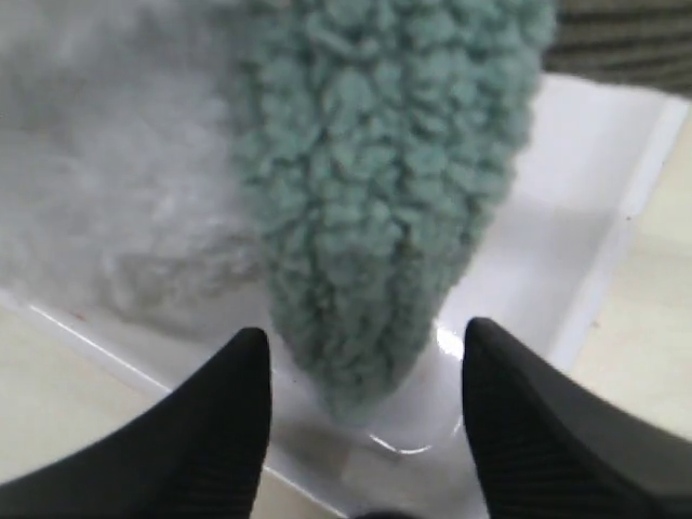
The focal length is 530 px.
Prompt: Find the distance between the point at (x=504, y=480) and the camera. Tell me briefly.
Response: Close to 3.7in.

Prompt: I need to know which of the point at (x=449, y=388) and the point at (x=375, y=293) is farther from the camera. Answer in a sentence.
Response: The point at (x=449, y=388) sits farther back.

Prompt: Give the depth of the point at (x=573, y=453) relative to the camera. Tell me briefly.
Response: Estimated at 2.6in.

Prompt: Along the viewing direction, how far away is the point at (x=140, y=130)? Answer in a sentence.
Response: It's 2.9in away.

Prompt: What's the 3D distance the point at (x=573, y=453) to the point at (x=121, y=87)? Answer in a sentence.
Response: The distance is about 2.9in.

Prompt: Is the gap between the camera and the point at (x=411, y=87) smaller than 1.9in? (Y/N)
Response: N.

